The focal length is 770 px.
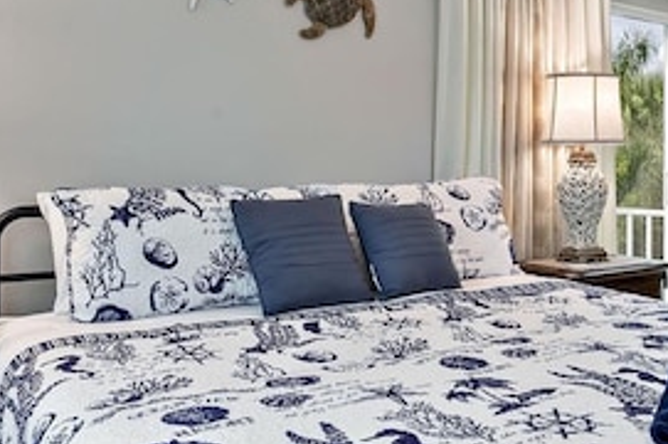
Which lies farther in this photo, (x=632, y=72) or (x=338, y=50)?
(x=632, y=72)

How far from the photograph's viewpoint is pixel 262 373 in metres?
1.68

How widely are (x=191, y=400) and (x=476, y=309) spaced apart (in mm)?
1127

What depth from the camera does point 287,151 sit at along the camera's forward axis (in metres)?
3.05

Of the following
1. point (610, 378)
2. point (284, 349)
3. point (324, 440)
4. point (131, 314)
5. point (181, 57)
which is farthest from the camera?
point (181, 57)

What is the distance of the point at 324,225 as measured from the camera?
8.08 ft

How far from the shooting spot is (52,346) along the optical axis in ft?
6.35

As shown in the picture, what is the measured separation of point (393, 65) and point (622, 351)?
1.86 m

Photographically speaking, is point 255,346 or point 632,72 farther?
point 632,72

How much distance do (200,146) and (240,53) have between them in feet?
1.28

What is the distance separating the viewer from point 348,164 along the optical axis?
3.22m

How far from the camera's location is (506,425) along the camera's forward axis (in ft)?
4.24

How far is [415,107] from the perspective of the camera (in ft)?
11.1

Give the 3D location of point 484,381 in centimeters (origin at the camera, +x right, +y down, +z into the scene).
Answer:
(31, 32, 157)

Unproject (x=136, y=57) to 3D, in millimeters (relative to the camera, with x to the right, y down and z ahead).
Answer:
(-685, -579, 2705)

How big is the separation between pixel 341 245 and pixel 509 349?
0.76 metres

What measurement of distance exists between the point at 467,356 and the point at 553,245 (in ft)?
7.27

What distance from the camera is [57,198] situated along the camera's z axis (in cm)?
235

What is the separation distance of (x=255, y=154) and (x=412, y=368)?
1.49 m

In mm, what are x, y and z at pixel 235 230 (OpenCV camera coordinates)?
(-300, 21, 2428)

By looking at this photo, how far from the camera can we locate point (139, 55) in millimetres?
2709

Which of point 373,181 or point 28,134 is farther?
point 373,181

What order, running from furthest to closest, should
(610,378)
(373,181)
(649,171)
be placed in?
(649,171) → (373,181) → (610,378)
